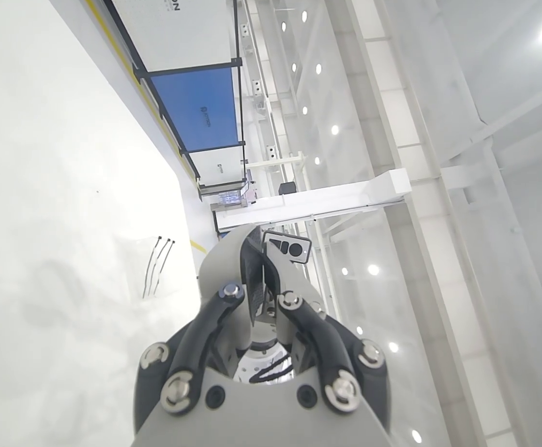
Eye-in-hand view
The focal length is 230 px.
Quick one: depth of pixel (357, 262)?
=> Roughly 442.8 cm from the viewpoint.
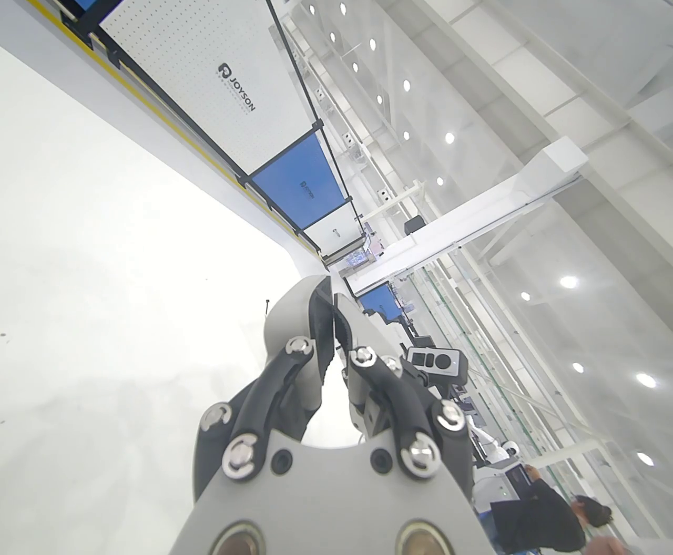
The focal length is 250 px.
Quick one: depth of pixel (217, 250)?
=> Roughly 39.3 cm from the viewpoint.
